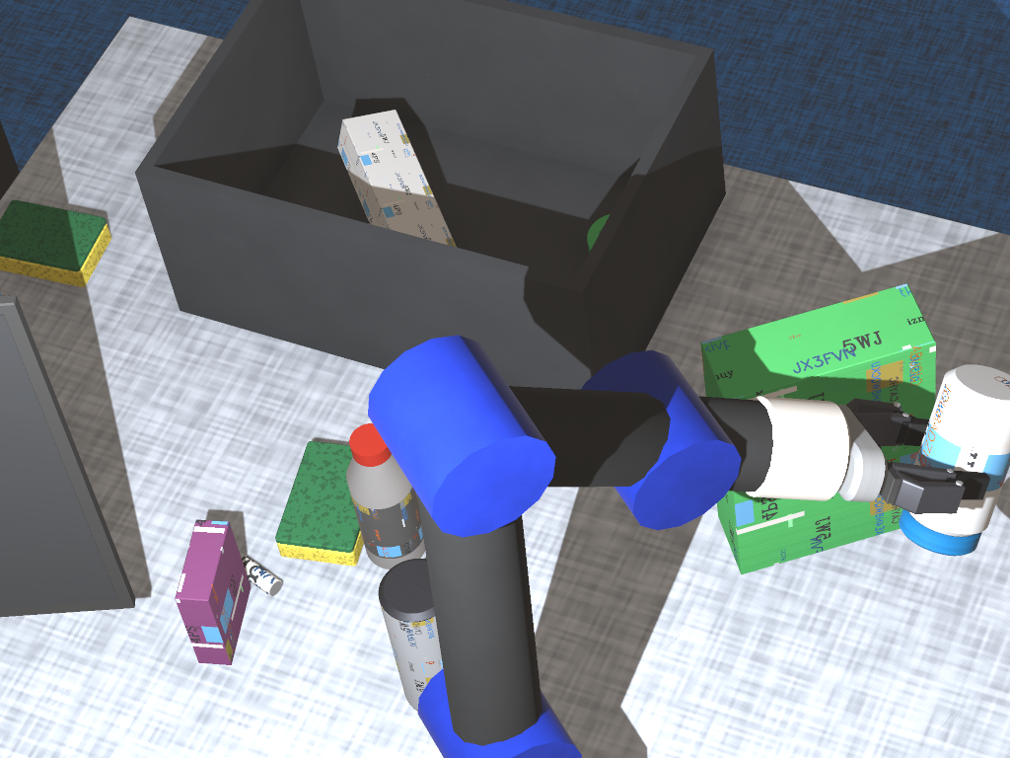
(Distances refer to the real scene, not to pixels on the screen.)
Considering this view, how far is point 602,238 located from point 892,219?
316mm

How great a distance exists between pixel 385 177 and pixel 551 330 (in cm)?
25.8

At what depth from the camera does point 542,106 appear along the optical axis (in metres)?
2.350

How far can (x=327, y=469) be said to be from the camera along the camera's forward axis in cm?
219.6

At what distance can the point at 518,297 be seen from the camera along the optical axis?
83.65 inches

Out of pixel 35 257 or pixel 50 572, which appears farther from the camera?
pixel 35 257

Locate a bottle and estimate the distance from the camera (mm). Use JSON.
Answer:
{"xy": [383, 500], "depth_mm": 2091}

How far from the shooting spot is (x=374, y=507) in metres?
2.098

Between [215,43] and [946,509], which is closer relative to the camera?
[946,509]

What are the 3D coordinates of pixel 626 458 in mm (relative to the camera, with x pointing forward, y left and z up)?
(1753, -75, -49)

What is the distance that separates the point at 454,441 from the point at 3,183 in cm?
205.5

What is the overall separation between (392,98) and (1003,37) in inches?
54.30

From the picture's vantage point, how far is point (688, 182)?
2253 mm

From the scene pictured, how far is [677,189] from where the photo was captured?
87.78 inches

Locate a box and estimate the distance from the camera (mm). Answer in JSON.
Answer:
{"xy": [213, 592], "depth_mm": 2068}

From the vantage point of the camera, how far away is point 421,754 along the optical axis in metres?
2.058

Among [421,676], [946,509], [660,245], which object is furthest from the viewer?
[660,245]

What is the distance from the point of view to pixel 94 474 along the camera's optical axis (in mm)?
2252

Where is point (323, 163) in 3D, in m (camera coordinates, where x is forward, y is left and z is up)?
(2.426, 0.155, 0.183)
